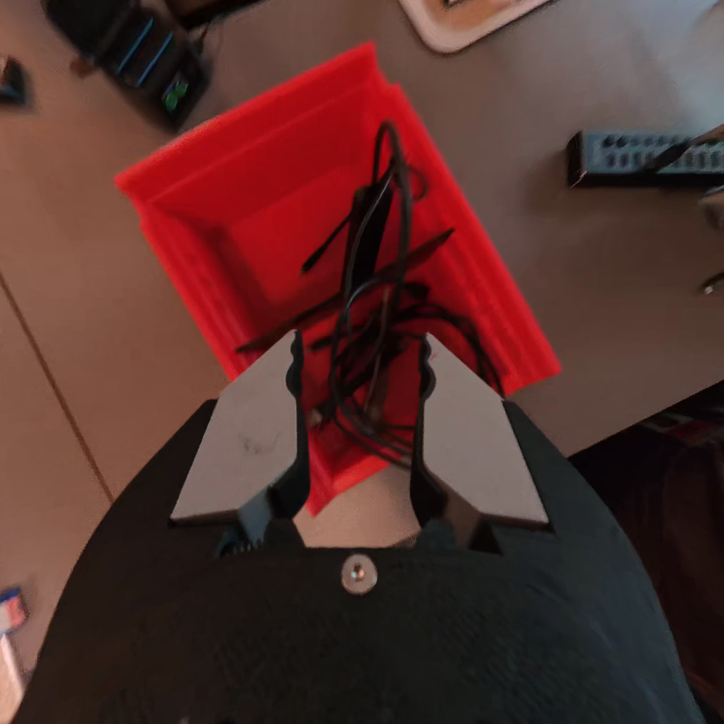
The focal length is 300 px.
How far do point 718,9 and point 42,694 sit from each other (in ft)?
2.259

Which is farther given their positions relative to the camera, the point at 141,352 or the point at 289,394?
the point at 141,352

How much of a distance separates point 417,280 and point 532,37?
11.61 inches

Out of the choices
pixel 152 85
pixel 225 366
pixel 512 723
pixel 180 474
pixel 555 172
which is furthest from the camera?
pixel 555 172

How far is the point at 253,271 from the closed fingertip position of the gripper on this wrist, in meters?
0.213

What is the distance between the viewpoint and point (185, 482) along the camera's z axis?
0.068 m

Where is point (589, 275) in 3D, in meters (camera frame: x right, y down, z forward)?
(0.247, -0.094, 0.331)

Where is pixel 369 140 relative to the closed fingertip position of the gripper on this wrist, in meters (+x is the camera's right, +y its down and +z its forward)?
(0.008, -0.193, 0.134)

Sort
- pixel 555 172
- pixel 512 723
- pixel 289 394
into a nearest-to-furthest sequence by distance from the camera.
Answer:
pixel 512 723 → pixel 289 394 → pixel 555 172

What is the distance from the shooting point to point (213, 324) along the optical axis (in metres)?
0.227

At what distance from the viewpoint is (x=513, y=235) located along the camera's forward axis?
12.94 inches

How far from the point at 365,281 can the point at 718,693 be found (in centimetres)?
57.5

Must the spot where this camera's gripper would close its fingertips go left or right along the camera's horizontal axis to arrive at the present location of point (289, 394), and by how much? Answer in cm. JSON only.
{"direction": "left", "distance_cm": 2.2}

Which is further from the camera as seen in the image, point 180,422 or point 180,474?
point 180,422

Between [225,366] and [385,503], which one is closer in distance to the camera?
[225,366]

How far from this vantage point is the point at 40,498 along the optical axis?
308 millimetres

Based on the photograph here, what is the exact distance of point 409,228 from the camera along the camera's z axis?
21.1 centimetres

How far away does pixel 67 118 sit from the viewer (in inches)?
12.27

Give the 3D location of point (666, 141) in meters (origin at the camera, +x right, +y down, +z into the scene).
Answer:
(0.310, -0.225, 0.309)

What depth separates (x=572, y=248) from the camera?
1.084ft

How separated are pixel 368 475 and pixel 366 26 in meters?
0.463

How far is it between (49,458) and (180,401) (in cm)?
14.1

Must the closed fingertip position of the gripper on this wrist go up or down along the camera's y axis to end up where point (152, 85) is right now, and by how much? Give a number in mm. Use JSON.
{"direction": "up", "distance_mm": 230}

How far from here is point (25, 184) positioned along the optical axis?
12.19 inches

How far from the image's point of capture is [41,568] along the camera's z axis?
307 millimetres

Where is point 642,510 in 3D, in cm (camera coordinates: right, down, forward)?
(37.8, 20.0, 40.9)

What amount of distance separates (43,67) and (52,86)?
2.1 centimetres
